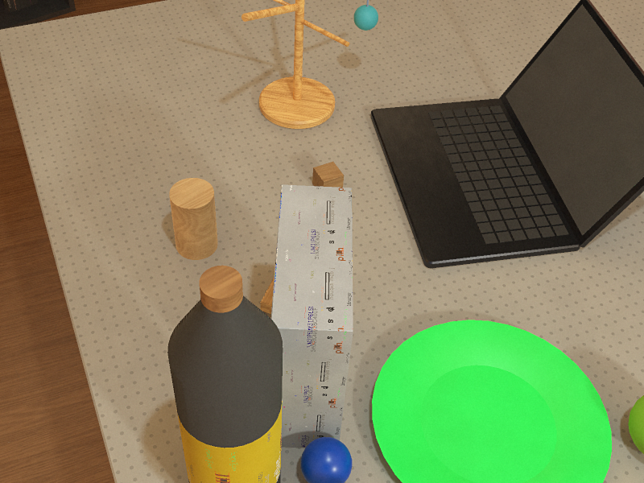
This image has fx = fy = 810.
Query: How far from the camera would you say the point at (502, 4) is in centimetres?
Result: 141.3
Query: How far from the camera would you say the bottle at (228, 385) is in centimetres?
Result: 58.8
Query: How far from the camera would you say the plate at (489, 410) is in centimetres?
Result: 85.7
Query: How far from the camera would you say the point at (389, 4) is in centimetres?
Result: 139.6
Query: How far from the camera would you say the point at (222, 400) is in centimetres?
Result: 59.5
